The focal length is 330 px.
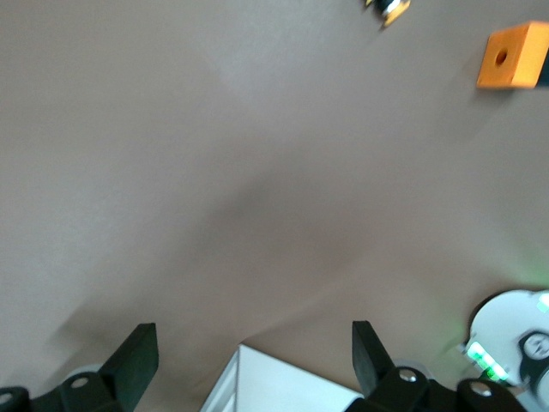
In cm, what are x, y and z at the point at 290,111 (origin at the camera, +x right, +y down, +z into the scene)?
(2.1, -14.4, 49.6)

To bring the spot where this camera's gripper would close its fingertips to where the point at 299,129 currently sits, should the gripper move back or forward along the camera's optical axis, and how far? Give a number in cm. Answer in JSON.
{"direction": "forward", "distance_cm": 34.1}

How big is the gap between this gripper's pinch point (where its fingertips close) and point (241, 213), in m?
0.38

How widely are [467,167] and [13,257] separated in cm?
76.3

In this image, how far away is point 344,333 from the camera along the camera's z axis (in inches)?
24.82

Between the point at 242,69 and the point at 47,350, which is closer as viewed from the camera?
the point at 242,69

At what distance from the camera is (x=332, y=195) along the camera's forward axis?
1.776ft

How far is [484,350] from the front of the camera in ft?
1.95

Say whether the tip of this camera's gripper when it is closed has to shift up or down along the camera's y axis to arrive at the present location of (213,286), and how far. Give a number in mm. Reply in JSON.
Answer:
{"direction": "down", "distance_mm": 79}

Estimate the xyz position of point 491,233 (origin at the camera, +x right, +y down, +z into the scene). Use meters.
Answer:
(0.381, 0.047, 0.582)

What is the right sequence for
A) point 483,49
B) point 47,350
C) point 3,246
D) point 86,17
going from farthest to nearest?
point 47,350 → point 3,246 → point 483,49 → point 86,17

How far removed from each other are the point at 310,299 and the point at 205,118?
1.185ft

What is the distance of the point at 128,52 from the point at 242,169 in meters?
0.23

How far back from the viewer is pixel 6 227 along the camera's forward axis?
52.5 cm

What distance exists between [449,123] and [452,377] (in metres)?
0.52

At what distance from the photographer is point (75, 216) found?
52.7 cm

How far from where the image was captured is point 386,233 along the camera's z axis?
0.57 metres

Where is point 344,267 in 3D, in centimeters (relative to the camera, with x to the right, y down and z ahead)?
(12.0, 10.6, 58.5)

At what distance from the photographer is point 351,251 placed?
0.58 meters

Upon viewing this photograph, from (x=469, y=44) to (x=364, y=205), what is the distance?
281 millimetres

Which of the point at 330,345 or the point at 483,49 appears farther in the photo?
the point at 330,345

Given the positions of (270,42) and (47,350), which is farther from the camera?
(47,350)

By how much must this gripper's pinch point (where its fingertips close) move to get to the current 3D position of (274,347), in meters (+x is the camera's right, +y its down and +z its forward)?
(0.006, 0.207, 0.467)

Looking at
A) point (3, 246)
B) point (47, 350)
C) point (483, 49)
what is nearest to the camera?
point (483, 49)

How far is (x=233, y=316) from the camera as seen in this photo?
60.3 cm

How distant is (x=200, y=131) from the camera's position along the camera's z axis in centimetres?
49.8

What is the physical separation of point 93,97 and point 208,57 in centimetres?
17.4
